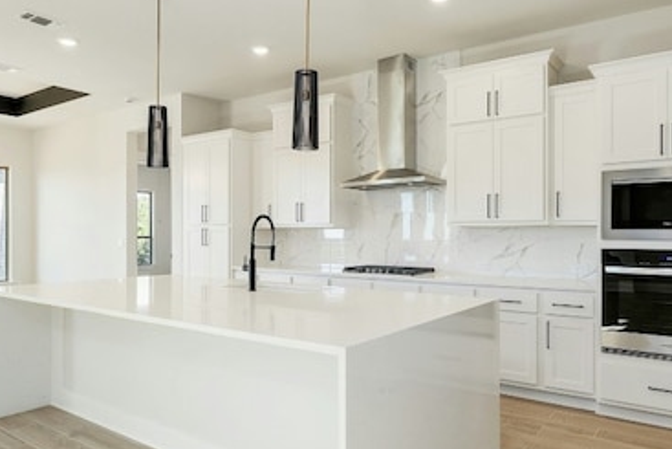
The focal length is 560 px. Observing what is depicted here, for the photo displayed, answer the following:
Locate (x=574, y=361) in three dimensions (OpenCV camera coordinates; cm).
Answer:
(160, 94, 382)

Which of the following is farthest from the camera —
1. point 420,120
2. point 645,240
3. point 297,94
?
point 420,120

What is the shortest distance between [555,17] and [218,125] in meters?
3.84

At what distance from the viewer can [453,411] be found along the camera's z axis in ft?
7.61

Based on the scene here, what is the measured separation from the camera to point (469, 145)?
4457 millimetres

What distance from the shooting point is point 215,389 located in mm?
2669

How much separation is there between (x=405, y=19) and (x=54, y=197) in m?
5.97

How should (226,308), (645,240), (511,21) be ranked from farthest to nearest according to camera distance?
(511,21) > (645,240) > (226,308)

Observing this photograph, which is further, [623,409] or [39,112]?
[39,112]

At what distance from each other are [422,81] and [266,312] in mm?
3427

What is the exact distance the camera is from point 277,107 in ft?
18.2

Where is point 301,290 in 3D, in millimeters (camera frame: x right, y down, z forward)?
(-199, 371, 3064)

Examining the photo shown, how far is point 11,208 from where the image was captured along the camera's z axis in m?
8.05

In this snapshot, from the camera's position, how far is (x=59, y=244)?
779 cm

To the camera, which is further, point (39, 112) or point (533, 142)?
point (39, 112)

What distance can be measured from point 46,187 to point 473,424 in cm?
748

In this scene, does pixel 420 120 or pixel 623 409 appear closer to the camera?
pixel 623 409

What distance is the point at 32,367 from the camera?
3.51m

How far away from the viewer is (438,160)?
4986 millimetres

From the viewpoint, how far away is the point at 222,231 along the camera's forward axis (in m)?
5.84

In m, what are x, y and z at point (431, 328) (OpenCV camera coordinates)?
(0.36, 0.40, 2.12)

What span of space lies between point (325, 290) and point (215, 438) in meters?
0.95

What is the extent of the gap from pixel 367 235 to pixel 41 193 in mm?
5436
